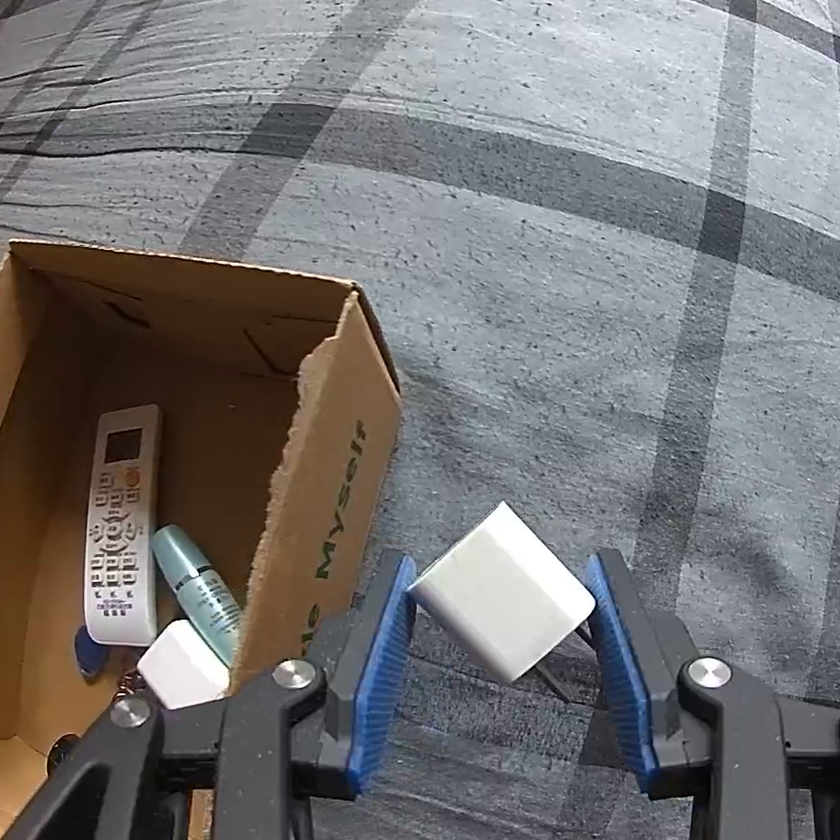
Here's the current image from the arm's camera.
If an editor dragged the two together until they overlapped, respecting occlusion by depth, which of the white charger block at (500, 588) or the white remote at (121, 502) would stay fully visible?
The white charger block
Imagine showing someone this image flipped left-to-right; which object would they see farther right, the white remote or the white charger block at (500, 588)?
The white remote
Where should a robot be, right or left of the cardboard box at (269, 376), to push it away from the side edge of the picture it's nearest?
Left
Poking the white remote so it moves toward the image's vertical centre line: left or right side?
Left
